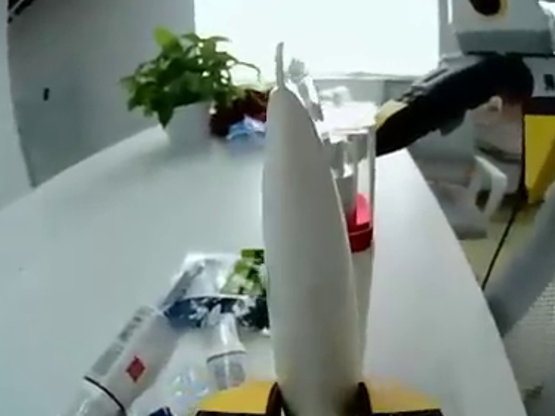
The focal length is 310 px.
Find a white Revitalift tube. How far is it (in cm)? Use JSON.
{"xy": [313, 302], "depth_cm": 8.5}
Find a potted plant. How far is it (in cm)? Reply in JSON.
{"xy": [184, 83], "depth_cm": 67.9}
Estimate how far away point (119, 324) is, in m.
0.249
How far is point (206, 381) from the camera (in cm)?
20.1
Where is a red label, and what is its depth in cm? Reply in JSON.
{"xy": [135, 369], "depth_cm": 19.0}
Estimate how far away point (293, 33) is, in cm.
175.5
